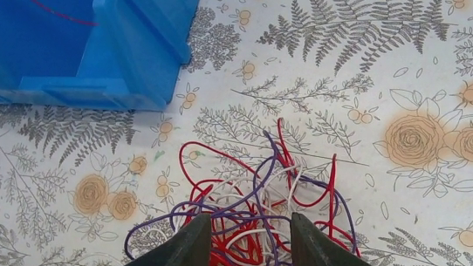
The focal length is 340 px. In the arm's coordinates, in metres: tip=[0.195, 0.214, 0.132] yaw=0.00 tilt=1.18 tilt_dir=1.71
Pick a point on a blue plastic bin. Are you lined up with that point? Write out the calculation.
Blue plastic bin: pixel (38, 57)
Where the gripper would land if it went straight down: (301, 247)
Gap right in the image: about -0.238 m
Gap up in the image: about 0.181 m
Image right, in the arm's axes = (cos(yaw), sin(yaw)) = (cos(0.00), sin(0.00)) = (1.000, 0.000)
Image up, in the arm's axes = (-sin(yaw), cos(yaw)) = (0.000, 1.000)
Move = gap right * image right + gap up * image up = -0.238 * (1.000, 0.000) + 0.181 * (0.000, 1.000) = (-0.238, 0.181) m
Goal = tip + move = (0.195, 0.214) + (-0.238, 0.181) = (-0.043, 0.395) m
Length of the move = sqrt((-0.238)^2 + 0.181^2) = 0.299 m
Lined up (within 0.02 m)? 0.299 >= 0.02, so no
